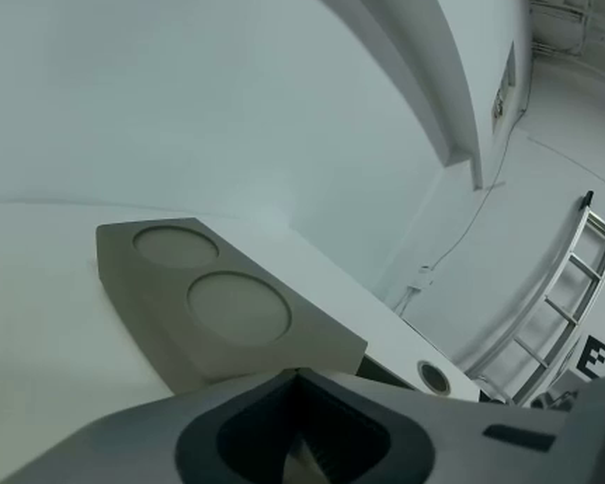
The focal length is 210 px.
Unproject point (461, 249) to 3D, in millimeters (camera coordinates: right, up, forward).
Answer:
(1414, -31, 1655)

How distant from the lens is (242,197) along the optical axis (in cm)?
50.5

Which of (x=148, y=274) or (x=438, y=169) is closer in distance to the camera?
(x=148, y=274)

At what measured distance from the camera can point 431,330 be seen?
5.833 ft

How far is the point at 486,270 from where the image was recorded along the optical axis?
155.5 cm

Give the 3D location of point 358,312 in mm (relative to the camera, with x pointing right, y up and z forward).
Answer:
(100, -123, 355)

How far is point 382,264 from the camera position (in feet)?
4.282

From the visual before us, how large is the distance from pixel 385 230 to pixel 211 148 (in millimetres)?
928

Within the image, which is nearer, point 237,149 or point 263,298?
point 263,298

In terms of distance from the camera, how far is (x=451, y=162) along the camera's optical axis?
117.1 cm

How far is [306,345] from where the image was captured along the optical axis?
139 millimetres

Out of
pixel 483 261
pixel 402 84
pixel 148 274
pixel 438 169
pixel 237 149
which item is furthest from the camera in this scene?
pixel 483 261

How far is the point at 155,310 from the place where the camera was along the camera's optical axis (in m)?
0.126

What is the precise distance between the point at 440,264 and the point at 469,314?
0.568 metres

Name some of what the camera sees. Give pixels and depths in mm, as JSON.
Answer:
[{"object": "box", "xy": [214, 309], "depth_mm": 139}]

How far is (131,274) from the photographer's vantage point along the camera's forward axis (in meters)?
0.139

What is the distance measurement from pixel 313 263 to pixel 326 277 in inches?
2.14

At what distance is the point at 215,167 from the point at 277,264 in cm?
25.1
